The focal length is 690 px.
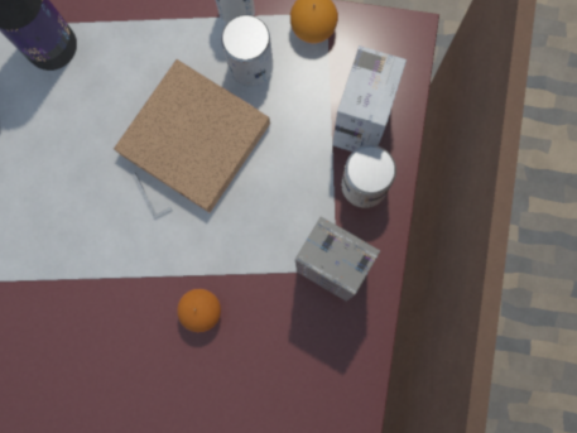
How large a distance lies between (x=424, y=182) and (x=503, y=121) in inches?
21.72

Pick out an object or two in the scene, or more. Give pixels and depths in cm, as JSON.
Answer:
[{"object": "box", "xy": [366, 99], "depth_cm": 94.7}, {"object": "can", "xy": [368, 176], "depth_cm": 99.5}]

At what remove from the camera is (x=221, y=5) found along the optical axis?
108.3 cm

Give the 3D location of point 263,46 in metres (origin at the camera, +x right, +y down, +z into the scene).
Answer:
(-0.038, -0.254, 1.031)

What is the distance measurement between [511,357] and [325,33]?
0.977m

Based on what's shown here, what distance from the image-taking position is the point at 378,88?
37.37 inches

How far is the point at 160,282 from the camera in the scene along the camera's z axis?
108.7 centimetres

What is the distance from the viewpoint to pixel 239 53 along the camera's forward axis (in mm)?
1030

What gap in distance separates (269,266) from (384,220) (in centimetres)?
19.8

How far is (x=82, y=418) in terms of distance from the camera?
1055 millimetres

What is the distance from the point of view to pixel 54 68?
114.5 cm

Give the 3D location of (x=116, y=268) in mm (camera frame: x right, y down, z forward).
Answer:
(-274, 83, 1091)

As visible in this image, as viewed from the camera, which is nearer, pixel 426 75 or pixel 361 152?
pixel 361 152

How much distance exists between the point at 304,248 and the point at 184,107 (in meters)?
0.343

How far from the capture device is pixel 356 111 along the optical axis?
37.19 inches

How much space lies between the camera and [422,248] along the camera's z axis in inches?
48.09
